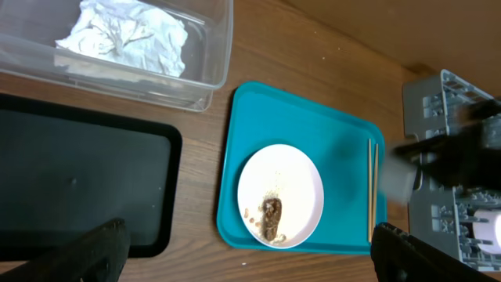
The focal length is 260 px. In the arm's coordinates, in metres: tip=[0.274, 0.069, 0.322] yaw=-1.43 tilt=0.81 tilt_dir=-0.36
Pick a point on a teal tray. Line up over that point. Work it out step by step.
Teal tray: at (275, 117)
Spot straight below the gripper: (152, 208)
Error right in the image ≈ 0.220 m
Error up in the image ≈ 0.178 m
Image right, in the arm's axes = (cos(yaw), sin(yaw)) = (cos(-1.43), sin(-1.43)) = (0.140, -0.990)
Image up, in the arm's axes = (-sin(yaw), cos(yaw)) = (0.990, 0.140)
Move = error right × image right + error up × image up = 0.220 × (0.140, -0.990) + 0.178 × (0.990, 0.140) = (0.207, -0.193) m
Target = tip + move = (0.274, 0.069) + (0.207, -0.193) = (0.481, -0.124) m
Length of the move = √(0.207² + (-0.193)²) = 0.283 m
Already lined up (within 0.02 m)? 0.283 ≥ 0.02, so no
